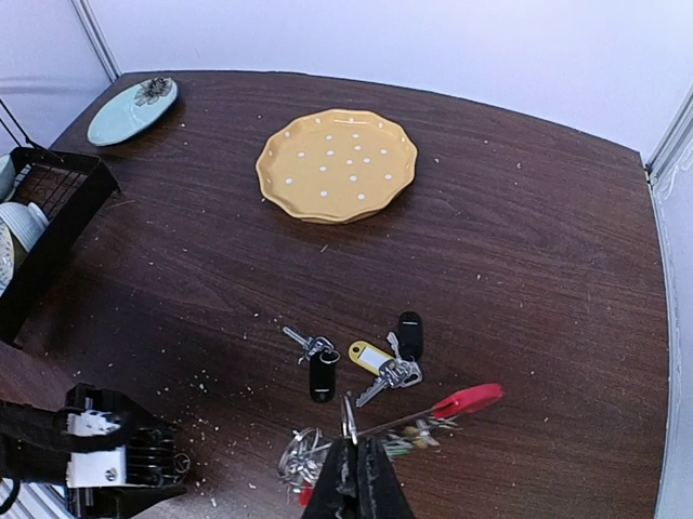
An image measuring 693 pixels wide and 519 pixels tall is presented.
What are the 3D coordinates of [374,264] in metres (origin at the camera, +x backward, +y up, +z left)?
(-0.379, -0.009, -0.024)

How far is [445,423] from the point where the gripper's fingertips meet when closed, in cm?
23.3

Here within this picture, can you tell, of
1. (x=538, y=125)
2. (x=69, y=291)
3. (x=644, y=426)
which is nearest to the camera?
(x=644, y=426)

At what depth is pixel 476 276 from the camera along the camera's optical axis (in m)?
0.36

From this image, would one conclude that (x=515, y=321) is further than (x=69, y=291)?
No

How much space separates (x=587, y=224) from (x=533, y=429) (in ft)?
0.85

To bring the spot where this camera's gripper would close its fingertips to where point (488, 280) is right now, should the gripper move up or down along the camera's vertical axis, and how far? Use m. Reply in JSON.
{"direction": "up", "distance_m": 0.030}

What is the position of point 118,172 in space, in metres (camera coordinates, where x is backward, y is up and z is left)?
(-0.498, 0.134, 0.372)

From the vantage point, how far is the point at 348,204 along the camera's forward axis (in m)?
0.41

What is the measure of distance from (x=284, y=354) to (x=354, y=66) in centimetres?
46.7

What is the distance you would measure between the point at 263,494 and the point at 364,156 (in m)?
0.39

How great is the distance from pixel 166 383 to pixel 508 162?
19.07 inches

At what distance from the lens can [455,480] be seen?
263mm

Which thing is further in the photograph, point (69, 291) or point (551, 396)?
point (69, 291)

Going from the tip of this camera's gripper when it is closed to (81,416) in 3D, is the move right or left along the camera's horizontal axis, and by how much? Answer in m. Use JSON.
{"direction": "left", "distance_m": 0.185}

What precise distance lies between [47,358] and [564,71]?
2.622 feet

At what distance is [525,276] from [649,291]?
17.1 centimetres

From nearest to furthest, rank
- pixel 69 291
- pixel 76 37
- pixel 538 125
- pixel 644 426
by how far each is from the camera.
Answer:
pixel 644 426, pixel 69 291, pixel 538 125, pixel 76 37

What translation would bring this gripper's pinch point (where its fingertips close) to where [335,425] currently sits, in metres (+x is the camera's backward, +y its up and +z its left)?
(-0.205, -0.092, 0.016)

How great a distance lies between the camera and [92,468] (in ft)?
0.54

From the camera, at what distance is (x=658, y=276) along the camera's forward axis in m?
0.34

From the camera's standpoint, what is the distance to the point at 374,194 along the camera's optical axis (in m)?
0.42

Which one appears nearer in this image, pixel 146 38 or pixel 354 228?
pixel 354 228

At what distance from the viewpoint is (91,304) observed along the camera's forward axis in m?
0.37

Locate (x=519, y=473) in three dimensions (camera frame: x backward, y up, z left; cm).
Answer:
(-25.9, -18.9, -14.6)

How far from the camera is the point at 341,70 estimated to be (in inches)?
22.45

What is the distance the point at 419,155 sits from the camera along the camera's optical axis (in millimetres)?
461
